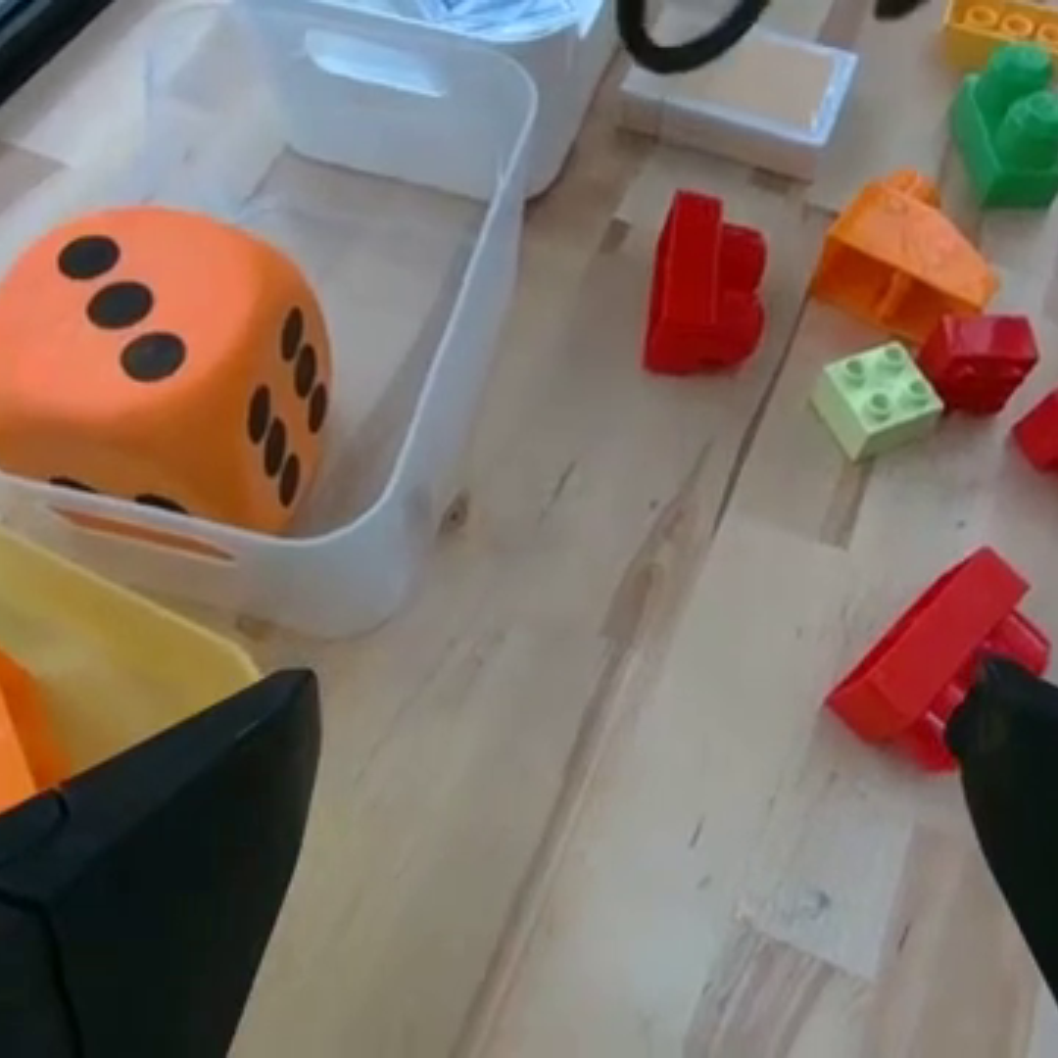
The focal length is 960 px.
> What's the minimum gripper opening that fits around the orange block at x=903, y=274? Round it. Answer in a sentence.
The orange block at x=903, y=274 is approximately 5 cm in width.
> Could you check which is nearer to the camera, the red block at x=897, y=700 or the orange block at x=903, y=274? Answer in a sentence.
Checking the red block at x=897, y=700 against the orange block at x=903, y=274, the one with less depth is the red block.
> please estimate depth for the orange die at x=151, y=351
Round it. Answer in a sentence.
The orange die at x=151, y=351 is at a depth of 25 cm.
